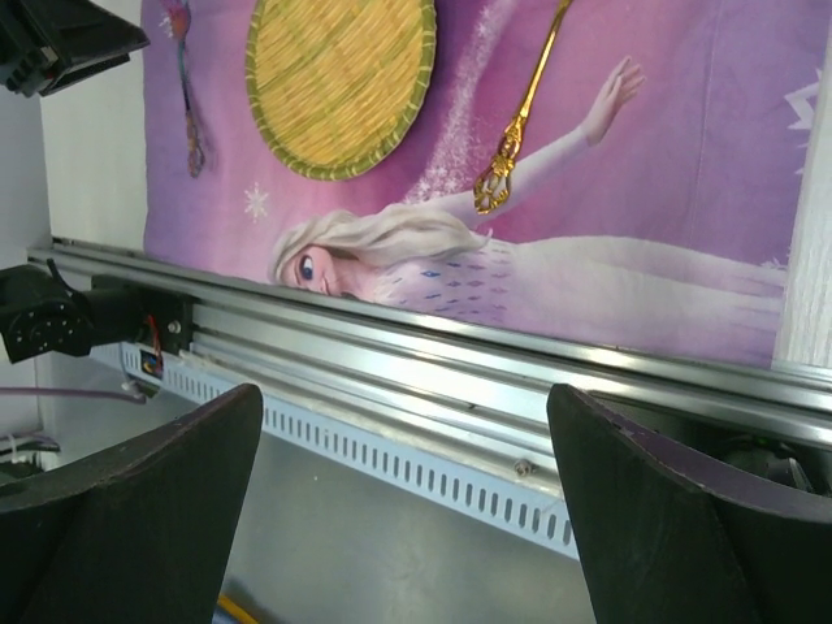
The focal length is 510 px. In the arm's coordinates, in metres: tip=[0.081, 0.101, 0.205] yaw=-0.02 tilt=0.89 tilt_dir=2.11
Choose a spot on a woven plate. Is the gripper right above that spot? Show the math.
Woven plate: pixel (339, 70)
Where the gripper would land: (583, 310)
Gap right in the picture: about -0.188 m
Gap up in the picture: about 0.167 m
Picture right, in the arm's axes = (cos(yaw), sin(yaw)) = (cos(-0.02), sin(-0.02)) = (1.000, -0.020)
Picture up, in the arm's axes = (-sin(yaw), cos(yaw)) = (0.020, 1.000)
Move = gap right * picture right + gap up * picture up = -0.188 * (1.000, -0.020) + 0.167 * (0.020, 1.000) = (-0.185, 0.171) m
New position = tip + move = (0.081, 0.101) + (-0.185, 0.171) = (-0.104, 0.272) m
Distance to move = sqrt((-0.185)^2 + 0.171^2) = 0.252 m
Lined up (within 0.02 m)? 0.252 >= 0.02, so no
